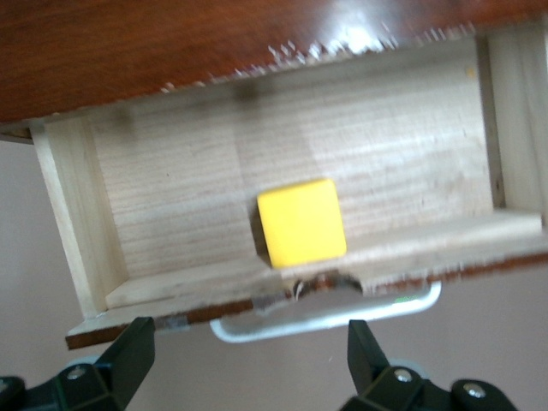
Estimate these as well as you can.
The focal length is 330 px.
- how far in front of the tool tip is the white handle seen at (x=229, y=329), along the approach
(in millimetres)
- 73 millimetres.
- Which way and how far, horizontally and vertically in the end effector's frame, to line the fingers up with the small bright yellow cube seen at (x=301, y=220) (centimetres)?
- Right 2.7 centimetres, up 4.5 centimetres.
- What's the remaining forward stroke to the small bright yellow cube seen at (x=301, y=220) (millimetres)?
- 51 millimetres.
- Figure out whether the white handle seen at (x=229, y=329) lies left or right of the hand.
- Left.
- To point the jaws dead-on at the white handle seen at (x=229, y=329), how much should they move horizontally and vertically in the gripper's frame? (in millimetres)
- Left 23 millimetres, down 38 millimetres.
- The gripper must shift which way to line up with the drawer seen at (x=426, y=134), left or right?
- Right.
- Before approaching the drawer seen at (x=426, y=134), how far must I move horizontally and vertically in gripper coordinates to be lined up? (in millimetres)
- Right 125 millimetres, up 103 millimetres.
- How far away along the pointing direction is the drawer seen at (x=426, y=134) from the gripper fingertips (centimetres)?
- 9.6 centimetres.
